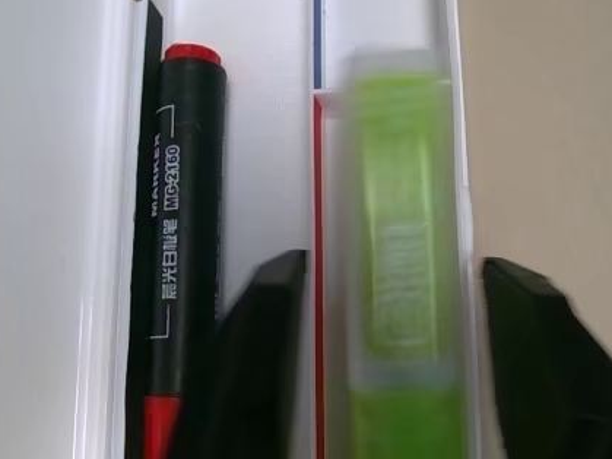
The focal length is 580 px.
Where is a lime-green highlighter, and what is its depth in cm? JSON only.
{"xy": [405, 363], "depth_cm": 13.1}
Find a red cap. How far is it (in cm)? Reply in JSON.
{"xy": [177, 51], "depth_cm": 15.3}
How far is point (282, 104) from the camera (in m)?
0.161
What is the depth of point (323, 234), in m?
0.150
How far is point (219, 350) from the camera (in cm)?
8.5
